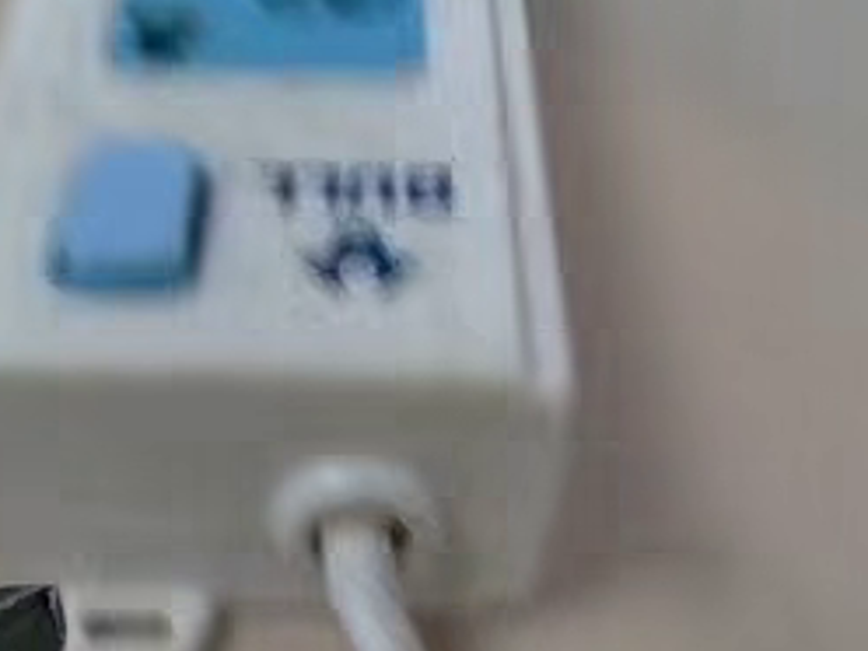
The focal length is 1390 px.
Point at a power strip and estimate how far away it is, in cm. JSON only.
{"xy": [236, 302], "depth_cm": 12.0}
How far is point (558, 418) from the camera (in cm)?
12.3
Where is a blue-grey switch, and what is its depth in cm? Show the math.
Pixel: (134, 208)
Opposite edges: (57, 215), (208, 215)
Span in the image = 208 - 57 = 151 px
Physical span ≈ 1.3 cm
Distance = focal length · physical span / span in the image = 1390 · 1.3 / 151 = 12.0 cm
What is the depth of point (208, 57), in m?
0.141
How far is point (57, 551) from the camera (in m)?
0.133
